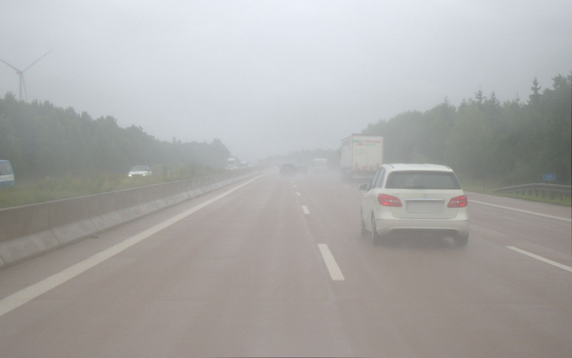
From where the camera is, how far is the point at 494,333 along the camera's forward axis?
9414 millimetres

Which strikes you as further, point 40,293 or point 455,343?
point 40,293

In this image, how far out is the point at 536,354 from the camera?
836cm

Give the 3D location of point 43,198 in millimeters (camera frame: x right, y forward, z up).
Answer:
(-4200, 17838, -400)

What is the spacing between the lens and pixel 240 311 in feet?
35.2

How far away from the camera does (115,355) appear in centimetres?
804

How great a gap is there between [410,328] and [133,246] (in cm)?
934

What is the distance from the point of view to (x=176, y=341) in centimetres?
883

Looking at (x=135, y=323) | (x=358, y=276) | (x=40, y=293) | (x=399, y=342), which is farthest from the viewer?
(x=358, y=276)

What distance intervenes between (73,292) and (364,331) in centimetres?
419

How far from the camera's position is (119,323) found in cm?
960

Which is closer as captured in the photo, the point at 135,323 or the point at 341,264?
the point at 135,323

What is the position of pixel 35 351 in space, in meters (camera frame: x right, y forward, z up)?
(-1.98, 8.14, -1.40)

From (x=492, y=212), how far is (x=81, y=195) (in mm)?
8463

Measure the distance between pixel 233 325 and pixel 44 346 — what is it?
196 centimetres

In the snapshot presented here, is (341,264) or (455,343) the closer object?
(455,343)

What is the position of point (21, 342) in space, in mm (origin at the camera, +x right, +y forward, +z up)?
(-2234, 8677, -1406)

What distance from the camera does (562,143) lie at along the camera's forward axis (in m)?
48.1

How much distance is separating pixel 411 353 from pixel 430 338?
1.02 meters

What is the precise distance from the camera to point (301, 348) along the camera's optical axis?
8.63m

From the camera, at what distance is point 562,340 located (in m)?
9.08

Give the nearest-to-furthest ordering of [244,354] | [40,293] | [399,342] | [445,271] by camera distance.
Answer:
[244,354] → [399,342] → [40,293] → [445,271]

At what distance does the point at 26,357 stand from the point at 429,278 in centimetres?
999
